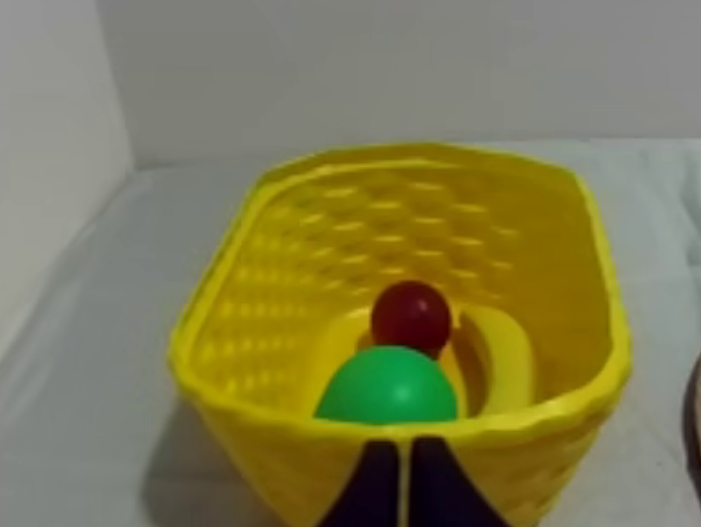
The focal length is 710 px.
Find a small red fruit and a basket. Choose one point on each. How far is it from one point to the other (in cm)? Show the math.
Small red fruit: pixel (413, 311), depth: about 39.6 cm
Basket: pixel (249, 282), depth: about 36.8 cm
Offset across the image: about 8.9 cm
Depth offset = 39.6 - 36.8 = 2.8 cm
Total distance = sqrt(offset across the image^2 + depth offset^2) = sqrt(8.9^2 + 2.8^2) = 9.3 cm
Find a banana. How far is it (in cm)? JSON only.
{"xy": [503, 358], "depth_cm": 38.7}
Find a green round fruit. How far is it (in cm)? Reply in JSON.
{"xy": [385, 391], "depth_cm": 29.5}
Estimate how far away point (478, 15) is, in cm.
59.9
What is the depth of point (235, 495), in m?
0.358
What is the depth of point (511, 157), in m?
0.399
